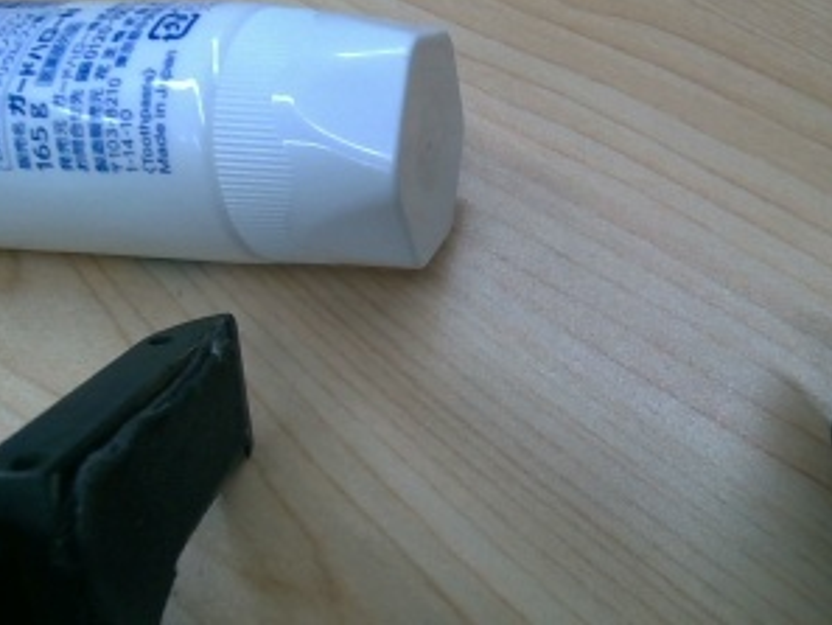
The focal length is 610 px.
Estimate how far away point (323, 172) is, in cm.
8.1
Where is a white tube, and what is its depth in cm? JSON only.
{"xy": [203, 130], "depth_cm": 8.0}
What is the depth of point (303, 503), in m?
0.094
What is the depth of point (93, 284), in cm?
11.0
